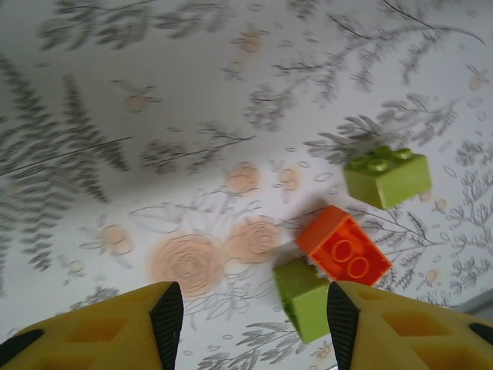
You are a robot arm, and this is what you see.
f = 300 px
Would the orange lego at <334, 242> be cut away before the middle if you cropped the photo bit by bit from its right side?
Yes.
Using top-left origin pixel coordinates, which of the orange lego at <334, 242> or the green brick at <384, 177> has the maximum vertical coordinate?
The orange lego.
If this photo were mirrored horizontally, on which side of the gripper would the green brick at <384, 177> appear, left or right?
Left.
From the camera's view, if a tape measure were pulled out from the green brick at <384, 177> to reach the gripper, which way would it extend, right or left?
Left.
